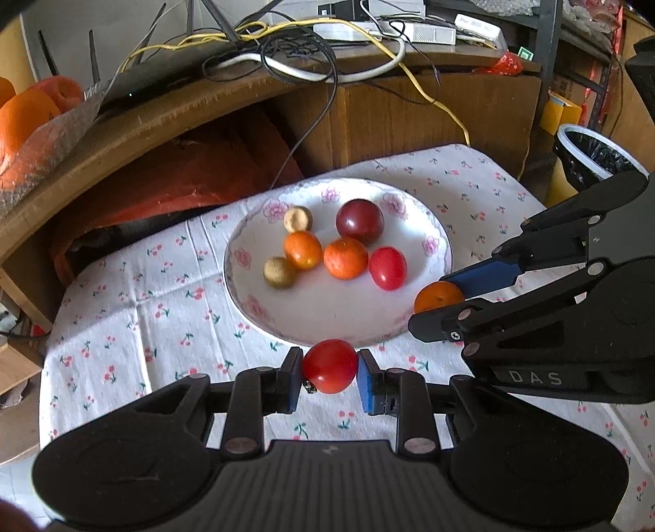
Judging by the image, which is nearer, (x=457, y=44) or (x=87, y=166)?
(x=87, y=166)

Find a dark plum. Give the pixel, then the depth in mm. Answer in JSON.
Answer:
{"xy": [359, 222], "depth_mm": 248}

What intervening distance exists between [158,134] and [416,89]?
0.938 feet

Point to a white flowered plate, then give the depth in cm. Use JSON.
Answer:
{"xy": [323, 319], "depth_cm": 22.6}

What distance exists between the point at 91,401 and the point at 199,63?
36.0 cm

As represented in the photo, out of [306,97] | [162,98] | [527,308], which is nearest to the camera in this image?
[527,308]

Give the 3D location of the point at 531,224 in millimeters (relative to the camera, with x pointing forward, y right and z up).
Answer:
(142, 115, 34)

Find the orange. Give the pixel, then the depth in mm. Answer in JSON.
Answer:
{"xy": [436, 296], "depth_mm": 164}

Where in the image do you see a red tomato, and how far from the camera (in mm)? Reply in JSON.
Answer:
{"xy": [329, 365], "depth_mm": 140}

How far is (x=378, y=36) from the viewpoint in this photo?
0.337 m

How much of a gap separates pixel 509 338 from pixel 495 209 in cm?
26.0

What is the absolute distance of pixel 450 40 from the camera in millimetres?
365

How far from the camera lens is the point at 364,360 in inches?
5.14

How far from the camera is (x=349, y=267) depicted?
0.233 m

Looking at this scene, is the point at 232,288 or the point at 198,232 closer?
the point at 232,288

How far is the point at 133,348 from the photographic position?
0.726 feet

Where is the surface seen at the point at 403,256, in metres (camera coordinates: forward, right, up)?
(0.234, 0.058, 0.021)

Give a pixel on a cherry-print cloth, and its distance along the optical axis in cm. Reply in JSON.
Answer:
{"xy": [143, 286], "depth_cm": 26.3}

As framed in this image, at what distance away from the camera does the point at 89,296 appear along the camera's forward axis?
0.840 ft

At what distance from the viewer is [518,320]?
99 millimetres

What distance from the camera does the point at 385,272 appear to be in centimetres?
22.6

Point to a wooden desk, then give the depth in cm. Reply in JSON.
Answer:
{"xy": [172, 110], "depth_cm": 19.4}
